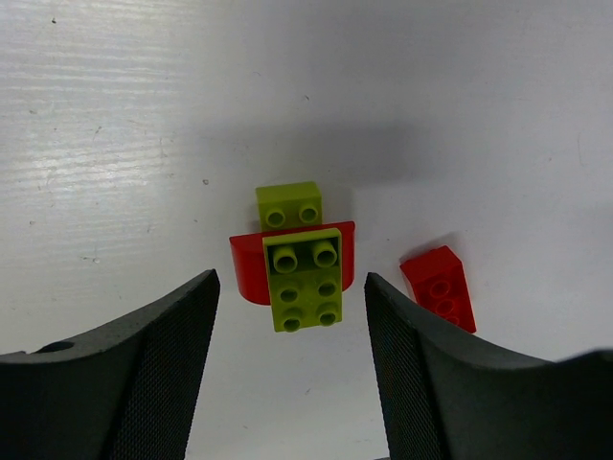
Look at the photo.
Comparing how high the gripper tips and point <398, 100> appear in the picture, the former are lower.
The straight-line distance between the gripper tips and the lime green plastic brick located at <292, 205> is 4.4 cm.
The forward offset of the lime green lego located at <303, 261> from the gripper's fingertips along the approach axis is 0.7 cm.
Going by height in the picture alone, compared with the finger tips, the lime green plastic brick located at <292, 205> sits higher.
